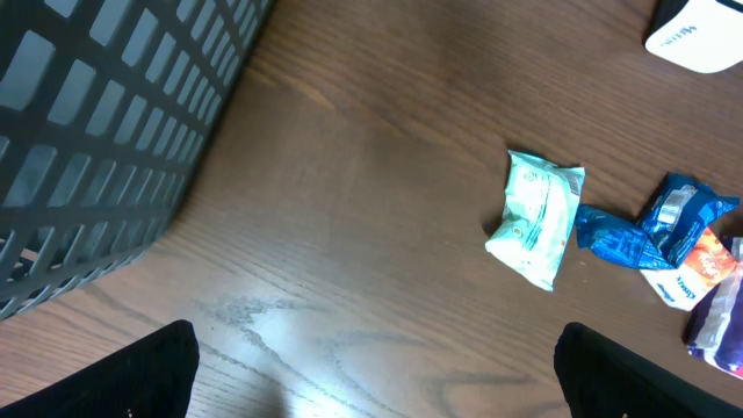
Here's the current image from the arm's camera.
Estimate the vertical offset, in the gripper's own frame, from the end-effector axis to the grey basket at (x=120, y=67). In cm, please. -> Up: 5.5 centimetres
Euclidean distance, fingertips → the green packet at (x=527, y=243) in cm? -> 28.4 centimetres
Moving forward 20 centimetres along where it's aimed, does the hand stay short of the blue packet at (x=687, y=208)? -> Yes
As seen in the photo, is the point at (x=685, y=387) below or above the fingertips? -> Below
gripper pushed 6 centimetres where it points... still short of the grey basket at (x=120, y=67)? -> Yes
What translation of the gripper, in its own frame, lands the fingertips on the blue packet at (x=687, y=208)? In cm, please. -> Right: 29.9 centimetres, down: 8.3 centimetres, forward: 24.9 centimetres
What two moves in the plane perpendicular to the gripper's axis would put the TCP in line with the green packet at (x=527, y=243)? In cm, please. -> Right: 14.0 centimetres, down: 10.6 centimetres
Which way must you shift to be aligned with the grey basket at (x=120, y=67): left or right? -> Left
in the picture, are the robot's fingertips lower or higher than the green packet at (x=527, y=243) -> Lower
